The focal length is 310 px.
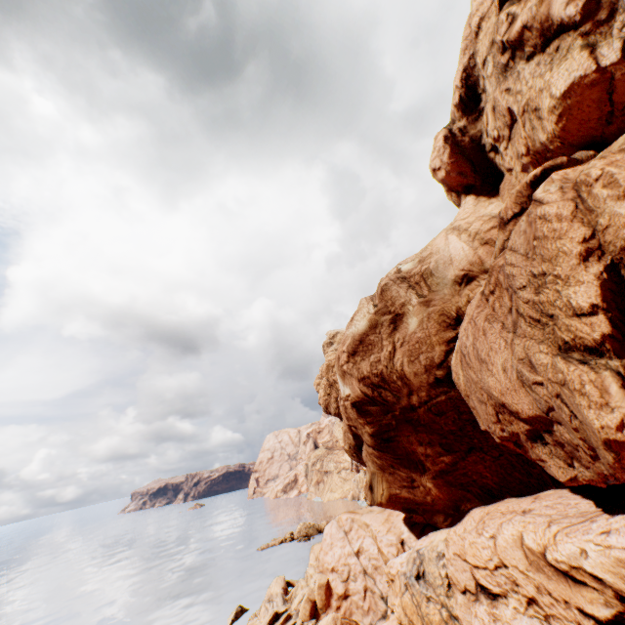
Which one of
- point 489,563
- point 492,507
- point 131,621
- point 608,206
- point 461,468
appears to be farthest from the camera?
point 131,621

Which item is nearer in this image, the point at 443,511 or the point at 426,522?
the point at 443,511

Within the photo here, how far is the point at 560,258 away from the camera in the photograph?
25.2ft

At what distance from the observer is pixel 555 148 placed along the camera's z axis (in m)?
11.3

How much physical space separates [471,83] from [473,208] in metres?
6.53

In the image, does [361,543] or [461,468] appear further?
[361,543]

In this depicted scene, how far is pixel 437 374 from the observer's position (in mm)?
16719

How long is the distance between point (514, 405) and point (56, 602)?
87.5 meters

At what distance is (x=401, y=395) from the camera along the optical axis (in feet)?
59.3

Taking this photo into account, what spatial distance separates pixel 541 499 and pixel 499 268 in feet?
38.3

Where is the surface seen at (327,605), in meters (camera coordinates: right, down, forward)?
(1.25, 24.17, 25.73)

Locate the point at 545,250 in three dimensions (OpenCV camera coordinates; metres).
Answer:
(6.08, -1.62, 8.16)

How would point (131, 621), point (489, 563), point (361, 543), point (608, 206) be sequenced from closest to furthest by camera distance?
point (608, 206), point (489, 563), point (361, 543), point (131, 621)

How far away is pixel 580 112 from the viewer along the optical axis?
998 cm

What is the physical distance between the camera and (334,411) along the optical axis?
62.4m

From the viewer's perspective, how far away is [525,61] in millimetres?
11711

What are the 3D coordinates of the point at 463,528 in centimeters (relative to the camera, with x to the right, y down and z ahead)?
(831, 1191, 1720)

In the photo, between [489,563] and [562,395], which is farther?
[489,563]

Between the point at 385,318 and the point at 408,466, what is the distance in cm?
952

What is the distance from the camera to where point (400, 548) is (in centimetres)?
2389

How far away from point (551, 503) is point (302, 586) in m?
24.6

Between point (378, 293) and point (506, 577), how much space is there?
14.3m

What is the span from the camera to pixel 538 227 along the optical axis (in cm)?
827
